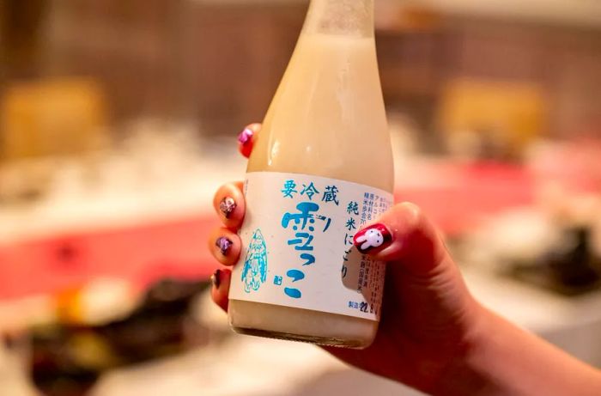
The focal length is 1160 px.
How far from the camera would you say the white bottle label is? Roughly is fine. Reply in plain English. It's about 47 cm away.
